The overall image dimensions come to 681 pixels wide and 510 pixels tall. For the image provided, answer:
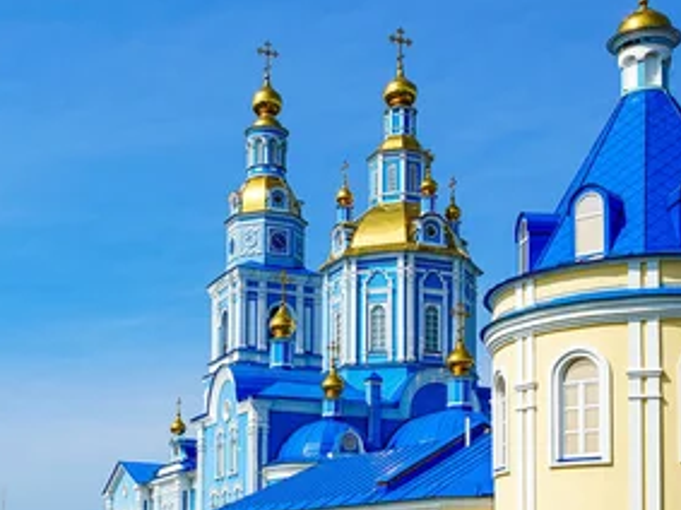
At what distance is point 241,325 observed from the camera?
57.1 metres

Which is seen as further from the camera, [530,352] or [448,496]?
[448,496]

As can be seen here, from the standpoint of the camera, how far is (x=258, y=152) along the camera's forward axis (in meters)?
59.0

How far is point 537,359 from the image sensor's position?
2419cm

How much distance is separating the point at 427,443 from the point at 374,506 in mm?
2936

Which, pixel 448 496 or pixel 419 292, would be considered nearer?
pixel 448 496

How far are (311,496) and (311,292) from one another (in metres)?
22.5

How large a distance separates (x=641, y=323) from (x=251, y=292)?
115 feet

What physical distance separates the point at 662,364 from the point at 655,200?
279cm

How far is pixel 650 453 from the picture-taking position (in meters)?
22.8

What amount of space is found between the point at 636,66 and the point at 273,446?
25.8m

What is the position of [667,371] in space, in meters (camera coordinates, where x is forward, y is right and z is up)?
(22.95, 5.02, -1.79)

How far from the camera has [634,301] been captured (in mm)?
23043

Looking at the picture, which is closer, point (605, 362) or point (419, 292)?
point (605, 362)

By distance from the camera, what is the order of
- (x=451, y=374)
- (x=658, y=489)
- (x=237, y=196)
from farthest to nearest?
1. (x=237, y=196)
2. (x=451, y=374)
3. (x=658, y=489)

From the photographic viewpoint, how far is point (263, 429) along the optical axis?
4933 centimetres

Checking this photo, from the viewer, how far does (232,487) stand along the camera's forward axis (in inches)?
2000

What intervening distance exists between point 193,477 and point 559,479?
3657 cm

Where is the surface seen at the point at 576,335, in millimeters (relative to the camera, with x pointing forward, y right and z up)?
(23619, 3724, -1278)

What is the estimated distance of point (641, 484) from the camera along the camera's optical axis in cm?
2279

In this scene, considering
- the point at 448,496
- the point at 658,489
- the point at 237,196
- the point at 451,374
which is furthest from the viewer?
the point at 237,196

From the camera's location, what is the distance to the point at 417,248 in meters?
50.4

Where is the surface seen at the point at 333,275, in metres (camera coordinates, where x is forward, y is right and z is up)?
(52.19, -0.26, -0.72)
